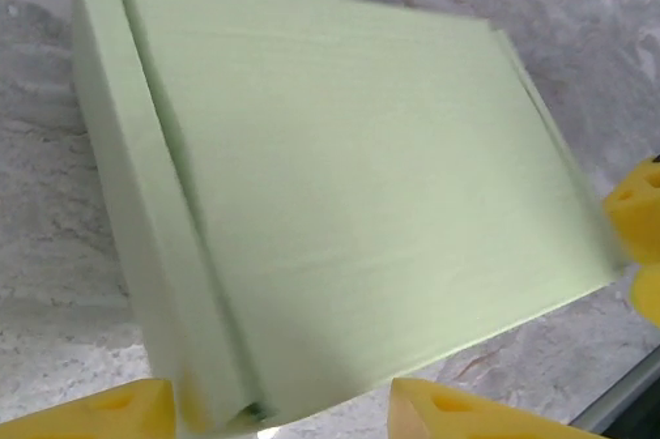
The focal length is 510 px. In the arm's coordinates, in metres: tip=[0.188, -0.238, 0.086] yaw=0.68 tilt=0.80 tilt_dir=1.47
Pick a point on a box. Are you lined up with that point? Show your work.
Box: at (346, 186)
Going straight down, the gripper lands at: (281, 406)
Offset right in the image ≈ 0.027 m
Offset up in the image ≈ 0.044 m
Image right, in the arm's axes = (cos(yaw), sin(yaw)) = (cos(0.68), sin(0.68)) = (0.778, 0.629)
Image up, in the arm's axes = (-sin(yaw), cos(yaw)) = (-0.629, 0.778)
Move = offset right · image right + offset up · image up = 0.027 · (0.778, 0.629) + 0.044 · (-0.629, 0.778) = (-0.007, 0.051) m
Target = tip + move = (0.188, -0.238) + (-0.007, 0.051) = (0.181, -0.187) m
Distance to move = √((-0.007)² + 0.051²) = 0.051 m
Lined up (within 0.02 m)? 0.051 ≥ 0.02, so no
